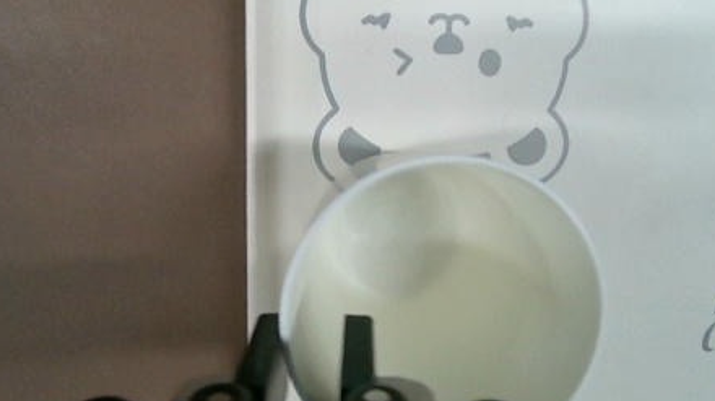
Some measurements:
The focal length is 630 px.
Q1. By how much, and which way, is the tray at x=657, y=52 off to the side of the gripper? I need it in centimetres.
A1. right by 12.1 centimetres

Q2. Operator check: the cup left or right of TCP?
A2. right

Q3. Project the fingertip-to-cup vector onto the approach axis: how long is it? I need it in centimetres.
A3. 5.3 centimetres

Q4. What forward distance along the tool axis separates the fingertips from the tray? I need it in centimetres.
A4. 7.2 centimetres

